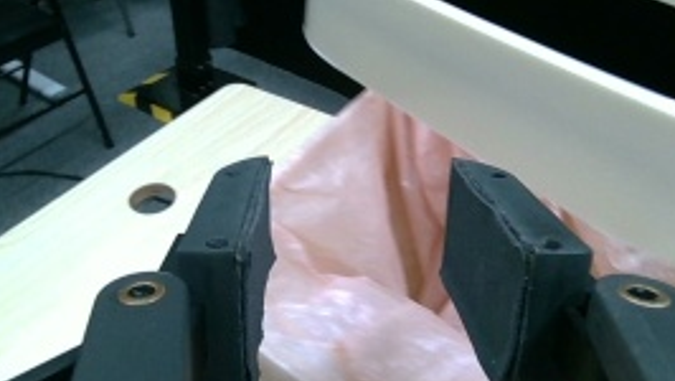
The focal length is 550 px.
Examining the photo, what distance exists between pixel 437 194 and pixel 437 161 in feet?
0.047

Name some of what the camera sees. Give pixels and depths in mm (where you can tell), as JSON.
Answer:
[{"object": "white ring", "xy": [589, 113]}, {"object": "pink bag", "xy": [374, 255], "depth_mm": 193}]

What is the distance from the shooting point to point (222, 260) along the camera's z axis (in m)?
0.075

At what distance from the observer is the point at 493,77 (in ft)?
0.465

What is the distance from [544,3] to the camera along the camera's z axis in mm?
1139

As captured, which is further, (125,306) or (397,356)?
(397,356)

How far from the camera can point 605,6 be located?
107.1 cm

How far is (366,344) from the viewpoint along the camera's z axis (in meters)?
0.131

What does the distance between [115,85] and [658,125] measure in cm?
202.4

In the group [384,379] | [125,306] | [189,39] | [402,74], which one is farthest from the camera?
[189,39]

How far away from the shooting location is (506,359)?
80 millimetres

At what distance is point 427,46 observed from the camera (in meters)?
0.152

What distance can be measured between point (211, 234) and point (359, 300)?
7.5cm

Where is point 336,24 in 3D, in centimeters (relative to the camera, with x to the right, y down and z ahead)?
(-0.1, -5.3, 17.4)

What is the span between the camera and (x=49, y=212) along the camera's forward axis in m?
0.567

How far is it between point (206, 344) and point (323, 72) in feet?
5.299

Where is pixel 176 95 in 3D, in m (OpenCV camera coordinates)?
(-0.546, -0.322, 1.837)

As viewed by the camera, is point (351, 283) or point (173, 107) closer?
point (351, 283)
